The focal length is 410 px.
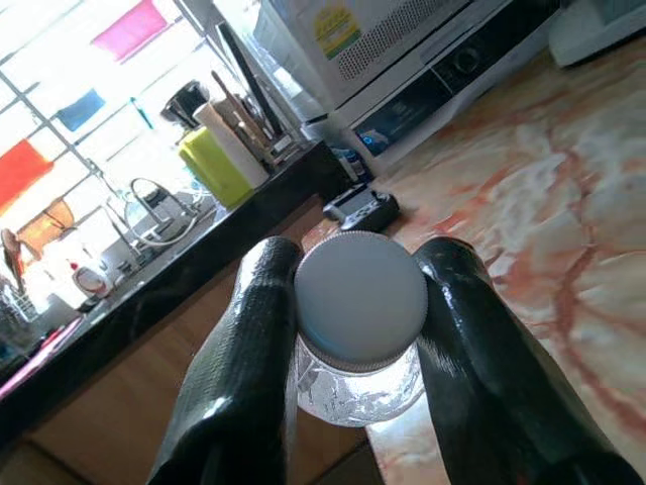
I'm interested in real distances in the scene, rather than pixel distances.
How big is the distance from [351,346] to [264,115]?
39.78 inches

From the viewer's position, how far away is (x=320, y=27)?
0.811 meters

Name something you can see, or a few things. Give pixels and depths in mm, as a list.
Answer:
- jar (358, 334): 78 mm

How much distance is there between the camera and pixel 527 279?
1.014ft

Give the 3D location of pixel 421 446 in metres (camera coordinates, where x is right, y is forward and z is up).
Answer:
(0.057, 0.245, -0.122)

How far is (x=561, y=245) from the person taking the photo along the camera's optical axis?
31.7cm

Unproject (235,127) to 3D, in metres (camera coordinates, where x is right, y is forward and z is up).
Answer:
(-0.224, 1.013, 0.284)

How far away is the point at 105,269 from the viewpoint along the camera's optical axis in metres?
1.417

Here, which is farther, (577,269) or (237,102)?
(237,102)

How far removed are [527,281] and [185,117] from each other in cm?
108.7

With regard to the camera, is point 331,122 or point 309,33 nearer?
point 309,33

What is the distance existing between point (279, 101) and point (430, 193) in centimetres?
67.1

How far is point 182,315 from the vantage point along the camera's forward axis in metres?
1.017

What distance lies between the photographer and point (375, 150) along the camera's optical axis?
87.9 centimetres

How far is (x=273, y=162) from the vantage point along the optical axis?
105.0cm

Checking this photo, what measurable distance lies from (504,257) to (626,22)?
0.432 meters

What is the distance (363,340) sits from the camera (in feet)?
0.254

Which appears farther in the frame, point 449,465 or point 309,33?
point 309,33
